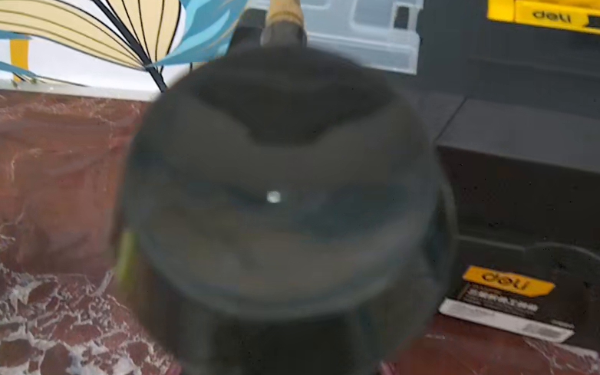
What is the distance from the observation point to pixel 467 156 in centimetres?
25.8

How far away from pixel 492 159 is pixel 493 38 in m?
0.068

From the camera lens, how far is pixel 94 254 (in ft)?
1.334

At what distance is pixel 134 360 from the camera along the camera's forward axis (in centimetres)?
35.7

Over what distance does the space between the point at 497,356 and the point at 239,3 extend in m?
0.346

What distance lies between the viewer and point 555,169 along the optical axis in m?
0.255

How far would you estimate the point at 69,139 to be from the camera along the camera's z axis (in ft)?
1.580

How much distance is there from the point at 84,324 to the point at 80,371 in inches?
1.34

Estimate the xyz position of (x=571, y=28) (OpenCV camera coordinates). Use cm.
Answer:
(14.7, -8.0, 29.3)

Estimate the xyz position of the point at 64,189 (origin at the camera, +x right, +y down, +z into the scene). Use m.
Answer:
(-0.208, 0.002, 0.446)

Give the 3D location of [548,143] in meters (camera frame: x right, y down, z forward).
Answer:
(0.118, -0.019, 0.255)

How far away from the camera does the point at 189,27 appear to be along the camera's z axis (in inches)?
19.46

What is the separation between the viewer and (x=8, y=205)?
43.3 cm

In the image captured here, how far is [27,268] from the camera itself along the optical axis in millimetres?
396

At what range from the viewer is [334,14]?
290 mm

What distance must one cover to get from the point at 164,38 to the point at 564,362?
426mm

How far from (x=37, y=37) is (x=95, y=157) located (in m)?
0.146
